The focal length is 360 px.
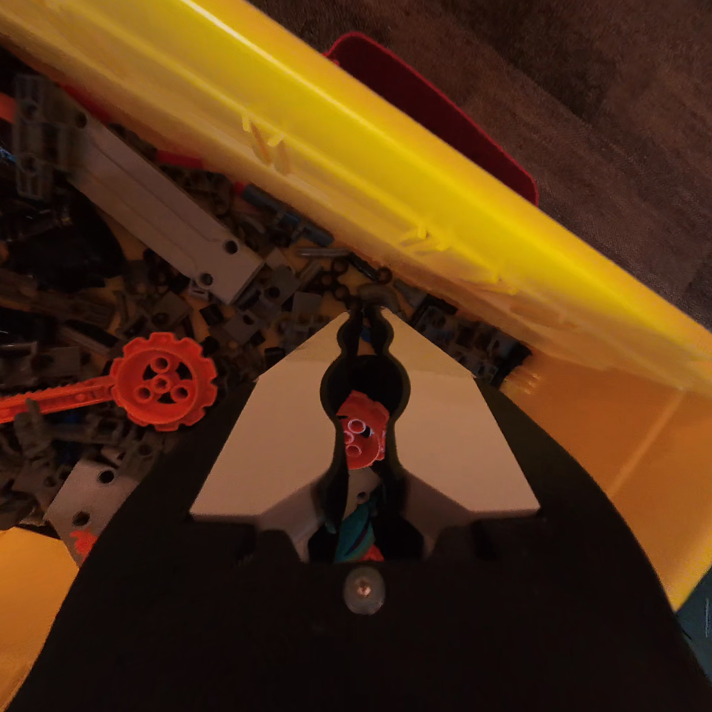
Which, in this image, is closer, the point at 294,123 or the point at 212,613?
the point at 212,613

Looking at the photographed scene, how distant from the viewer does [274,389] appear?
0.309 feet

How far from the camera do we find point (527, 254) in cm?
7.1

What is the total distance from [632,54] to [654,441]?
1146 mm

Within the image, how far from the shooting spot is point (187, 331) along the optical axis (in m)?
0.158

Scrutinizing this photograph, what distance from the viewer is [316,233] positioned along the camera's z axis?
145 mm

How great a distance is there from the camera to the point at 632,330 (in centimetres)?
8.1

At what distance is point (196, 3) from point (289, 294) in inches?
3.93

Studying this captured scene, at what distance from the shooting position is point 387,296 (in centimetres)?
15.9

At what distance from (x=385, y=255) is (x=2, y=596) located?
0.204 meters

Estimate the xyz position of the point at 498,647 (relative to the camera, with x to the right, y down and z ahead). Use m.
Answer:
(0.018, 0.037, 0.046)

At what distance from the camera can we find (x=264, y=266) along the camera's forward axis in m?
0.151

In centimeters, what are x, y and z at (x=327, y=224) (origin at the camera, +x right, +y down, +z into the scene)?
(-1.1, -5.1, 13.5)

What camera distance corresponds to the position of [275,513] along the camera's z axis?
2.60 inches

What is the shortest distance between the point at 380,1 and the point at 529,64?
1.175 feet

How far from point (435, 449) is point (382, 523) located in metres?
0.113

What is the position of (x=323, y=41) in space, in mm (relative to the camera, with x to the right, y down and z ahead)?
(-68, -664, 728)

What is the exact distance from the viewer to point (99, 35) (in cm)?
7.5

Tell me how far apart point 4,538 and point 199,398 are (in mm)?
116
